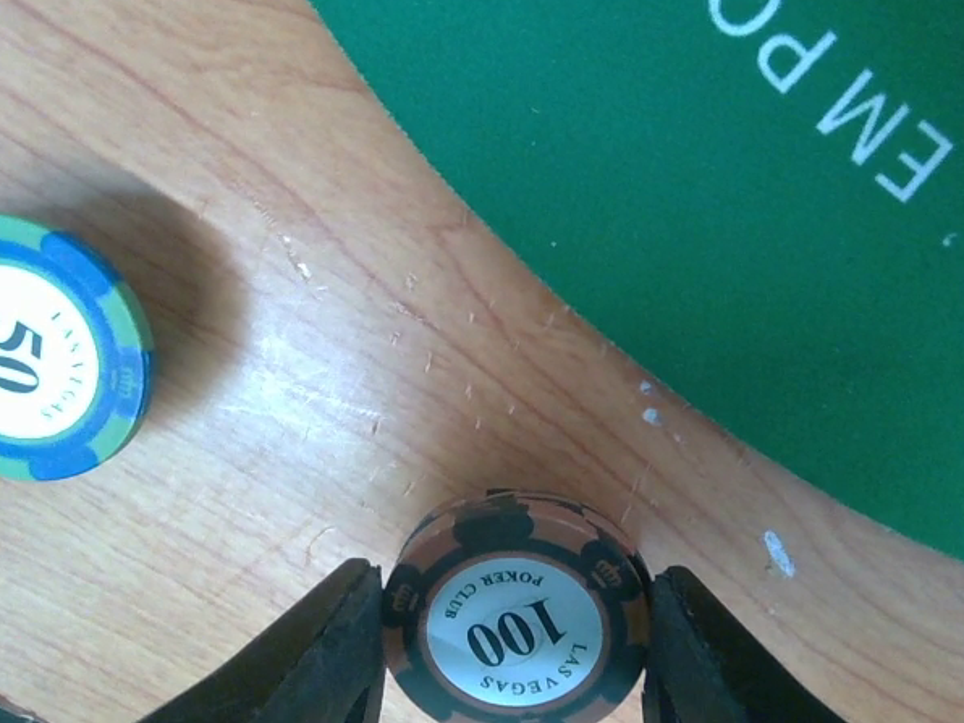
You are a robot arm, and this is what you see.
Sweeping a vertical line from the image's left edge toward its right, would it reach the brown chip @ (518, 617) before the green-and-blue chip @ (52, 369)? No
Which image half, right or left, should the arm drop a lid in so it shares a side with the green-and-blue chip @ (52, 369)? Left
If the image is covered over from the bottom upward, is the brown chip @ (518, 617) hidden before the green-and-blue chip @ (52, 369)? Yes
